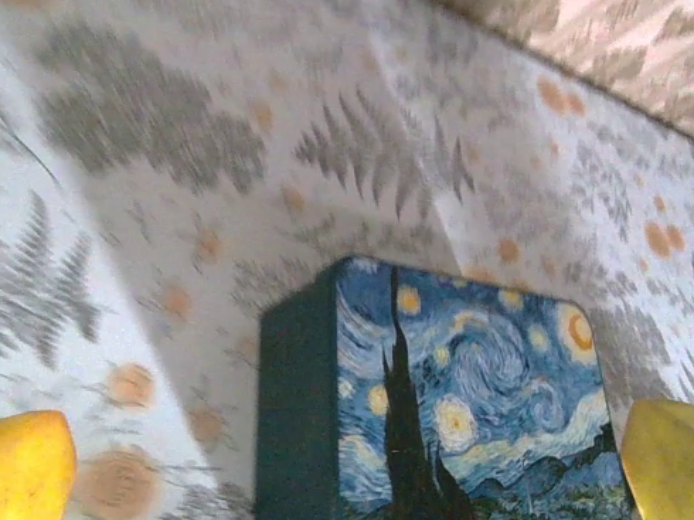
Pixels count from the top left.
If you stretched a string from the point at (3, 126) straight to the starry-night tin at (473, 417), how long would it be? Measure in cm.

24.9

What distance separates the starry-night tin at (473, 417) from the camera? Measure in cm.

24.5

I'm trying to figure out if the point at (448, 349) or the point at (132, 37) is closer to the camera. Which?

point at (448, 349)

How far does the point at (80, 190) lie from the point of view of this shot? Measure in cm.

25.7

